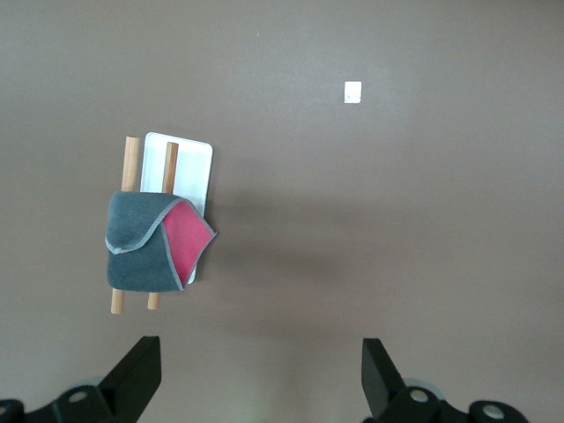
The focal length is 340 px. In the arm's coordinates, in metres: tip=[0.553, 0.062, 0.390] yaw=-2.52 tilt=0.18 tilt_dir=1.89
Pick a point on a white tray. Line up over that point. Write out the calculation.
White tray: at (195, 153)
Spot straight below the gripper: (291, 189)
Error right in the image ≈ -0.150 m
Error up in the image ≈ 0.060 m
Image right, in the arm's axes = (cos(yaw), sin(yaw)) = (cos(-2.52), sin(-2.52)) = (-0.813, -0.582)
Image up, in the arm's axes = (-sin(yaw), cos(yaw)) = (0.582, -0.813)
Move = error right × image right + error up × image up = -0.150 × (-0.813, -0.582) + 0.060 × (0.582, -0.813) = (0.157, 0.039) m
Target = tip + move = (0.553, 0.062) + (0.157, 0.039) = (0.710, 0.101) m
Distance to move = √(0.157² + 0.039²) = 0.162 m
Already lined up (within 0.02 m)? 0.162 ≥ 0.02, so no
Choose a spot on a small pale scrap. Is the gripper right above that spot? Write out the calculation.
Small pale scrap: at (353, 87)
Spot straight below the gripper: (291, 189)
Error right in the image ≈ 0.095 m
Error up in the image ≈ 0.152 m
Image right, in the arm's axes = (cos(yaw), sin(yaw)) = (cos(-2.52), sin(-2.52)) = (-0.813, -0.582)
Image up, in the arm's axes = (-sin(yaw), cos(yaw)) = (0.582, -0.813)
Move = error right × image right + error up × image up = 0.095 × (-0.813, -0.582) + 0.152 × (0.582, -0.813) = (0.011, -0.179) m
Target = tip + move = (0.553, 0.062) + (0.011, -0.179) = (0.564, -0.117) m
Distance to move = √(0.011² + (-0.179)²) = 0.179 m
Lined up (within 0.02 m)? 0.179 ≥ 0.02, so no
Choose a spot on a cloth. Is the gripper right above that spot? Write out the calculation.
Cloth: at (157, 233)
Spot straight below the gripper: (291, 189)
Error right in the image ≈ -0.170 m
Error up in the image ≈ -0.031 m
Image right, in the arm's axes = (cos(yaw), sin(yaw)) = (cos(-2.52), sin(-2.52)) = (-0.813, -0.582)
Image up, in the arm's axes = (-sin(yaw), cos(yaw)) = (0.582, -0.813)
Move = error right × image right + error up × image up = -0.170 × (-0.813, -0.582) + (-0.031) × (0.582, -0.813) = (0.120, 0.124) m
Target = tip + move = (0.553, 0.062) + (0.120, 0.124) = (0.673, 0.186) m
Distance to move = √(0.120² + 0.124²) = 0.173 m
Lined up (within 0.02 m)? 0.173 ≥ 0.02, so no
